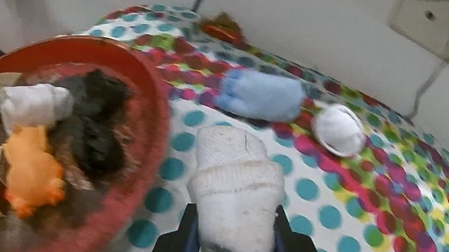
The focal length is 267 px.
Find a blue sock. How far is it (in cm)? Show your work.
Pixel: (260, 99)
Edge pixels: (255, 120), (265, 73)
Apparent size = sqrt((265 - 255)^2 + (120 - 73)^2) = 48 px
Physical size ≈ 5.3 cm
Depth = focal length * physical size / apparent size = 267 * 5.3 / 48 = 29.5 cm
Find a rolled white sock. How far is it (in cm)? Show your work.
Pixel: (236, 188)
Edge pixels: (190, 197), (276, 211)
Apparent size = sqrt((276 - 190)^2 + (211 - 197)^2) = 87 px
Physical size ≈ 3.6 cm
Depth = focal length * physical size / apparent size = 267 * 3.6 / 87 = 11.0 cm
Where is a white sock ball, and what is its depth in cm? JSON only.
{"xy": [340, 129], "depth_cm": 25.1}
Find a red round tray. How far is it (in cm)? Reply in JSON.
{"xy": [134, 188], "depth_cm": 17.4}
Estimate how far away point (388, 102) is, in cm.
35.0
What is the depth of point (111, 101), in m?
0.230
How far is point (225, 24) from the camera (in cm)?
39.4
